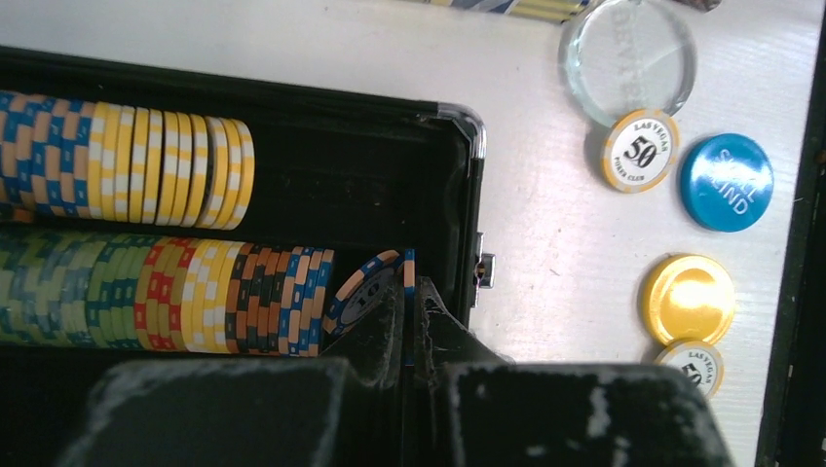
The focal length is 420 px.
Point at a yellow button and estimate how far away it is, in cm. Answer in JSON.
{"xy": [690, 287], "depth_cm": 20.8}
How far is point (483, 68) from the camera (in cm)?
19.2
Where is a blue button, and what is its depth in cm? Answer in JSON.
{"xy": [727, 175], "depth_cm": 21.0}
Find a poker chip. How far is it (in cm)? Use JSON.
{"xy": [644, 138], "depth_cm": 19.6}
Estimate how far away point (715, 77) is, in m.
0.213
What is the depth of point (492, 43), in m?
0.192
